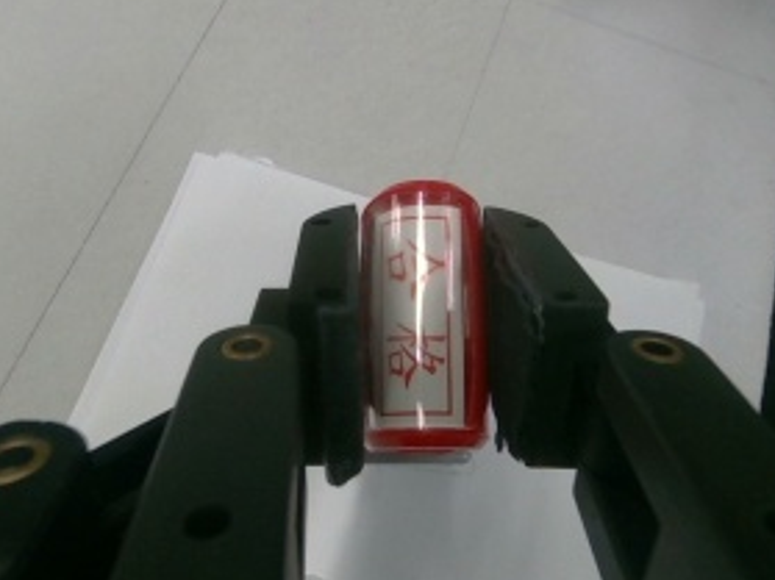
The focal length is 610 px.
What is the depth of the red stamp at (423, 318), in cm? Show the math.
True span ≈ 4.7 cm
Edge pixels: (420, 181), (427, 450)
Apparent span = sqrt((427 - 420)^2 + (450 - 181)^2) = 269 px
Distance from the camera = focal length * true span / apparent span = 610 * 4.7 / 269 = 10.7 cm
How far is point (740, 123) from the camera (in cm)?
20.6
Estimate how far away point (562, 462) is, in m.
0.091
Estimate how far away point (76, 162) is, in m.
0.181
